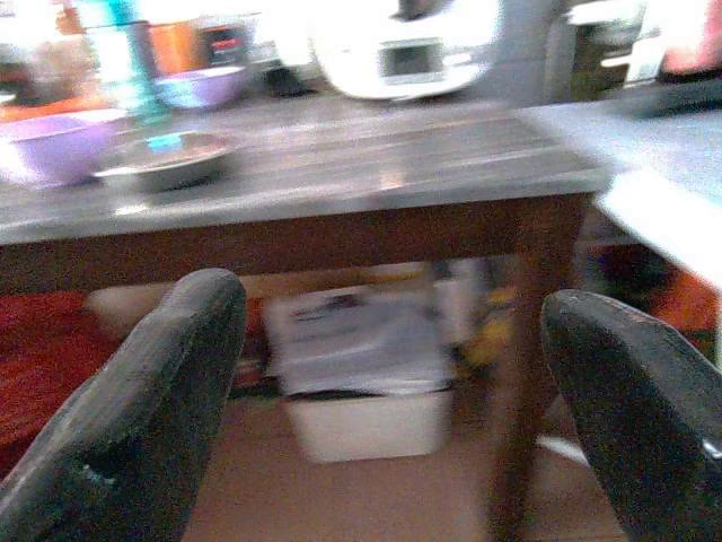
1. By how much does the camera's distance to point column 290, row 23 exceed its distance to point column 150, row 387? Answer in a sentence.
The depth of point column 290, row 23 exceeds that of point column 150, row 387 by 846 millimeters.
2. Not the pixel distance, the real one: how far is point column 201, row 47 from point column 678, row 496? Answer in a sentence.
The direct distance between point column 201, row 47 and point column 678, row 496 works out to 1063 millimeters.
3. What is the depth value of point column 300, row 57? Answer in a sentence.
The estimated depth of point column 300, row 57 from the camera is 937 millimeters.
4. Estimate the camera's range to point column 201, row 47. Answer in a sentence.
In camera coordinates, point column 201, row 47 has a depth of 929 millimeters.
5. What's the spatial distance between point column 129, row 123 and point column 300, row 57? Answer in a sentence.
The direct distance between point column 129, row 123 and point column 300, row 57 works out to 376 millimeters.
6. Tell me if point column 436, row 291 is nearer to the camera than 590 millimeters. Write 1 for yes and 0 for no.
0
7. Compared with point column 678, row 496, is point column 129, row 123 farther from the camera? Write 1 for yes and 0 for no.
1
